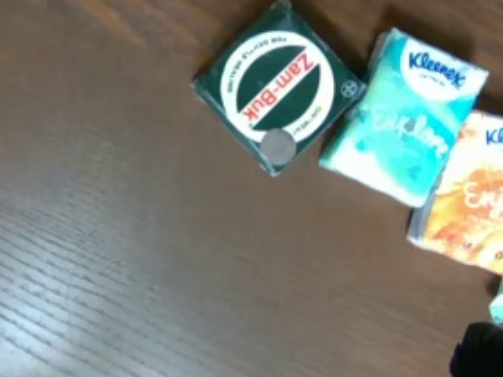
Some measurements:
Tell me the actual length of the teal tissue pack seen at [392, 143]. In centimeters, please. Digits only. 7.3
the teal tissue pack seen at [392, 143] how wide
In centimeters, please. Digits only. 4.9
